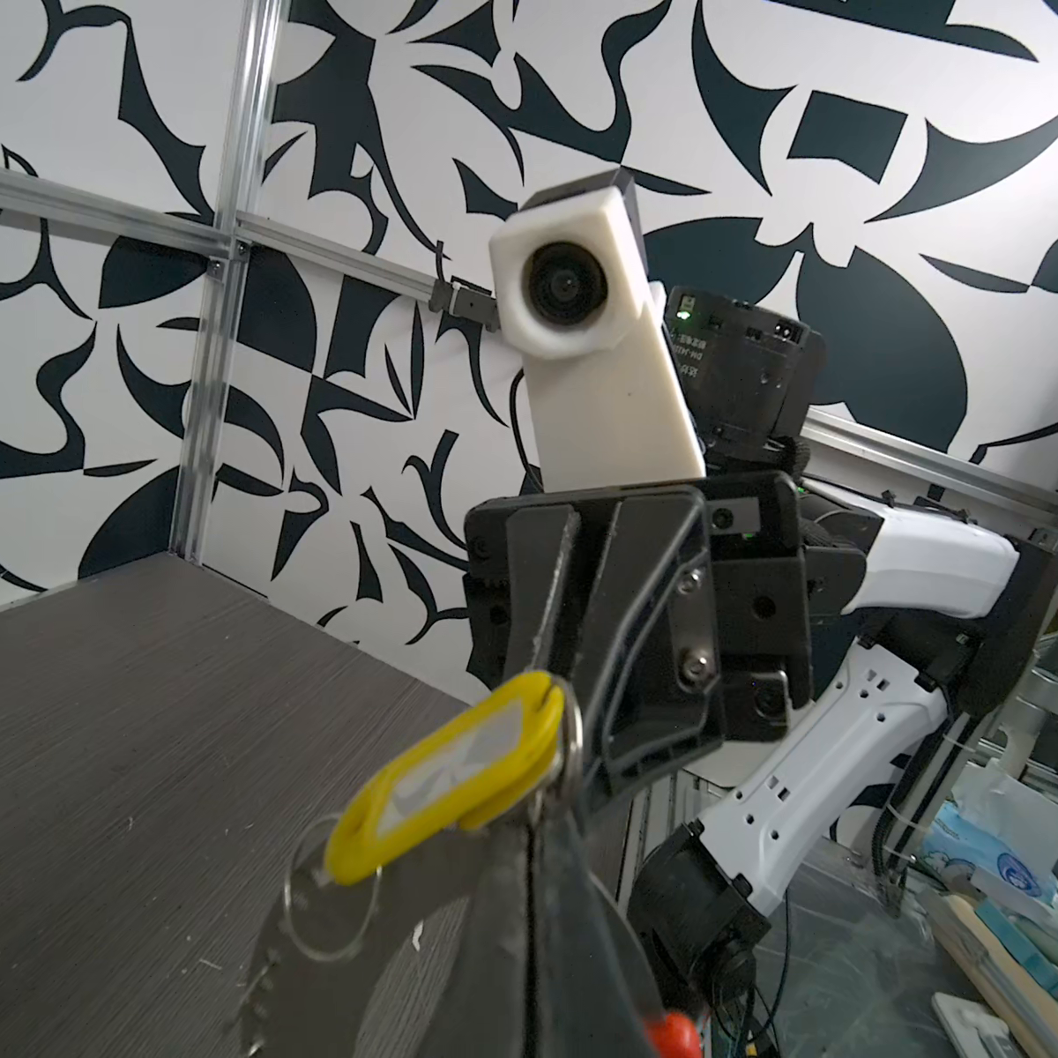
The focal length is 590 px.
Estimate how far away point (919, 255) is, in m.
0.602
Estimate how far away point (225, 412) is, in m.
0.867
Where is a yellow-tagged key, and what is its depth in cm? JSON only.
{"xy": [466, 773], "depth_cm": 9.3}
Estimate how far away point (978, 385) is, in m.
0.606
